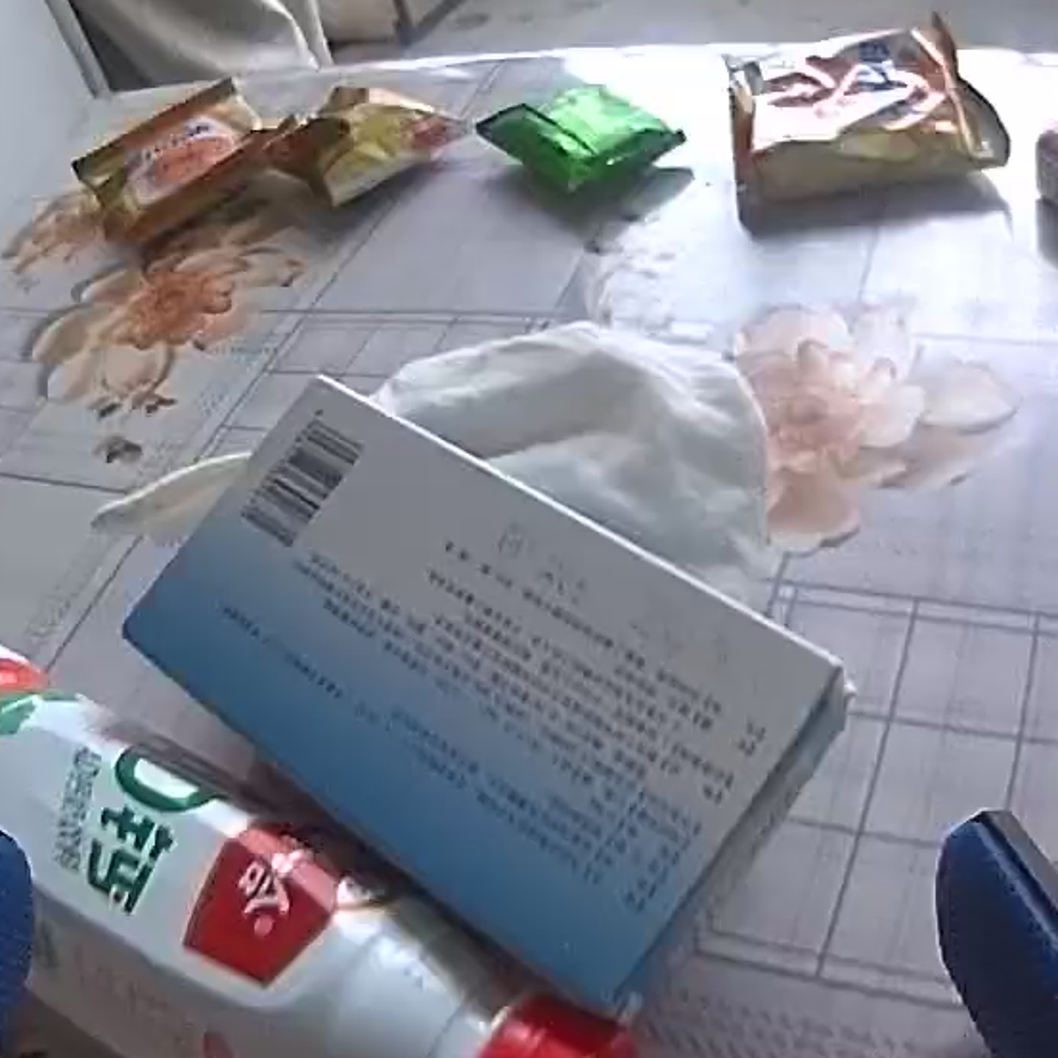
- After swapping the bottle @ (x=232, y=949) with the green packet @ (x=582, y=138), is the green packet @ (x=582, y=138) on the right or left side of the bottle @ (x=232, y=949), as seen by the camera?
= left
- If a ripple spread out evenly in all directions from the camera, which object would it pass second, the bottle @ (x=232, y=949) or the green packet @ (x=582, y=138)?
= the green packet
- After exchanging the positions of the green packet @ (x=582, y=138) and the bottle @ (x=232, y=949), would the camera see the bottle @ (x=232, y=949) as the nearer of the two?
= no
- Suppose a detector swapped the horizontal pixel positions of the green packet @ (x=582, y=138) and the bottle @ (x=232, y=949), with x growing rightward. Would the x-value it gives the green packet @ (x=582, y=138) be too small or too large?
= too small
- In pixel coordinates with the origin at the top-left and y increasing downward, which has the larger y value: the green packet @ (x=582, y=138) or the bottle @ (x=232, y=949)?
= the bottle
